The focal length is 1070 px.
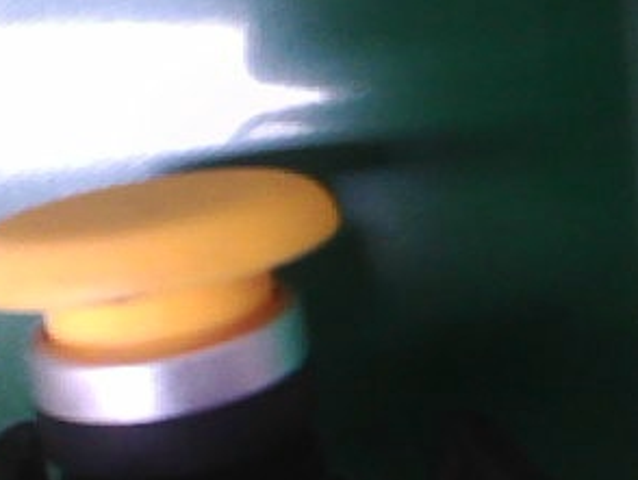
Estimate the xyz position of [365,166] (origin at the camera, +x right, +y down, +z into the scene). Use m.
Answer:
(0.006, -0.010, 0.144)

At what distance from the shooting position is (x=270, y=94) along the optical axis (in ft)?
0.471

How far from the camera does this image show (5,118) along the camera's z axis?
5.76 inches

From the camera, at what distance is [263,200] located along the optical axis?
0.106 m

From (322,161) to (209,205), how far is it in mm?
41

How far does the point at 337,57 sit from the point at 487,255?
3.3cm

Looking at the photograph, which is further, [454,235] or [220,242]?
[454,235]

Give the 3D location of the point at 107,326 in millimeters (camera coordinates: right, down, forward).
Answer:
(-20, 8, 98)

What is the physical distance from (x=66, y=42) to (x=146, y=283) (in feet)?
0.199

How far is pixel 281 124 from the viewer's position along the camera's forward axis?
14.4 centimetres

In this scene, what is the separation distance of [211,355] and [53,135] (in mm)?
61

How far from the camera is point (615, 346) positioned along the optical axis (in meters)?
0.146

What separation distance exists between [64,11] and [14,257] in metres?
0.053

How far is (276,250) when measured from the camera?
10.3cm

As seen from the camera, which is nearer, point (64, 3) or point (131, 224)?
point (131, 224)

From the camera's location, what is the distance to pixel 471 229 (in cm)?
14.5

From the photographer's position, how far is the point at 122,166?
0.480 ft

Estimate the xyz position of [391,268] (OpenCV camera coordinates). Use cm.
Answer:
(1.0, 0.4, 14.6)

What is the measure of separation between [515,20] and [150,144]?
5.1 cm

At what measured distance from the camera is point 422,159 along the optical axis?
14.4 cm

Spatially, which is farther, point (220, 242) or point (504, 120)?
point (504, 120)
